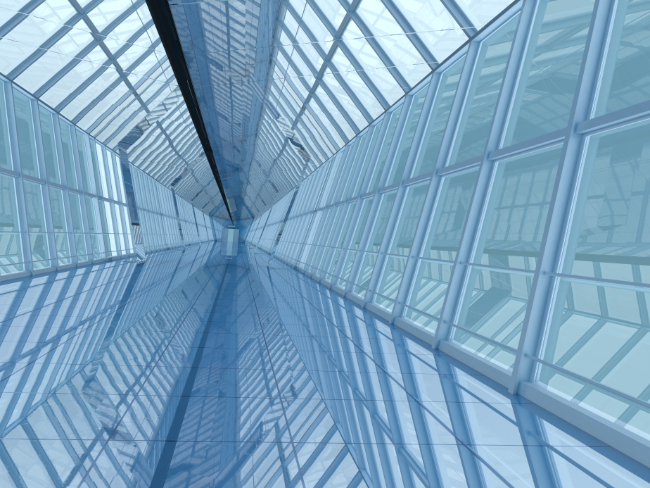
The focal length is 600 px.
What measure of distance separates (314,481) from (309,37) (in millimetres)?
6275

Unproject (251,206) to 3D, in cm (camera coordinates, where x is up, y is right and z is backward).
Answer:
(373, -740, -6141)

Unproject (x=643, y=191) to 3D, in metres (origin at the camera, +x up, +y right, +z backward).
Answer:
(3.34, 20.68, -39.47)

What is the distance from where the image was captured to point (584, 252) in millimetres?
36033

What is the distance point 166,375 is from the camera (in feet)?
17.3

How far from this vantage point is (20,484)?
3.04 meters

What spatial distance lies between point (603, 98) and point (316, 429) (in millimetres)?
41121

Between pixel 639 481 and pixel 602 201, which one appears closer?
pixel 639 481

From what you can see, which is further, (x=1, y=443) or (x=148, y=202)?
(x=148, y=202)

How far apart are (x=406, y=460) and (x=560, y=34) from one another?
41275mm

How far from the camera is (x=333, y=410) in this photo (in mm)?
4550

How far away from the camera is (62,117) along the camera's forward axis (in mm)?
18578

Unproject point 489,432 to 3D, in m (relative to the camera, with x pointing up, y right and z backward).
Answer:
(-1.13, 1.04, -4.26)

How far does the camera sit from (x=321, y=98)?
12651 millimetres

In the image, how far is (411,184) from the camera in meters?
11.0

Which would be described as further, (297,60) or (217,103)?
(217,103)

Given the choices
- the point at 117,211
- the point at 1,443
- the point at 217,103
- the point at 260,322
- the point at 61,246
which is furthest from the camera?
the point at 61,246

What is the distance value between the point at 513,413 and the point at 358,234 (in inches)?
835

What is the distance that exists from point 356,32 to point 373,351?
14.0 feet

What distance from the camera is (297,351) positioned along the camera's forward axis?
6.70m

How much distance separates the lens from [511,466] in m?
3.66

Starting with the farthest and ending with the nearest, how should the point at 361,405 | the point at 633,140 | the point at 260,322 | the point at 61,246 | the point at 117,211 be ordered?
the point at 633,140, the point at 61,246, the point at 117,211, the point at 260,322, the point at 361,405

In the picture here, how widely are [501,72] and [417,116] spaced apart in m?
8.93
